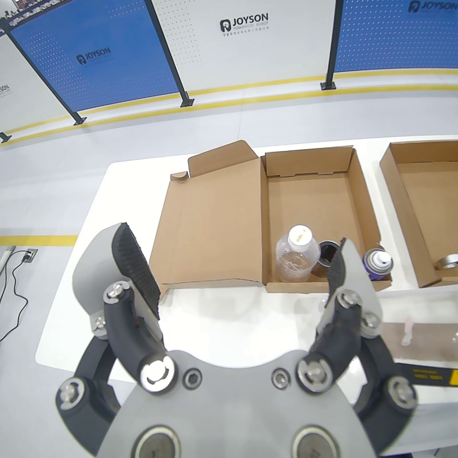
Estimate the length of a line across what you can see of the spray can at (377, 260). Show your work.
Physical size ≈ 4.7 cm
Opposite edges: (372, 248), (385, 277)
Size in pixels = √((385 − 372)² + (277 − 248)²) = 32 px
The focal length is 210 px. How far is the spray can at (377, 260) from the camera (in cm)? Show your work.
Depth = focal length × physical size / size in pixels = 210 × 4.7 / 32 = 30.8 cm
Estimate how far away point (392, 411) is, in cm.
6.1
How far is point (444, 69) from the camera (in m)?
1.792
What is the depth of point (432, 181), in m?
0.473
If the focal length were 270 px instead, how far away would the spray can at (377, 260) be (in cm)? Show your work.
Depth = focal length × physical size / size in pixels = 270 × 4.7 / 32 = 39.7 cm
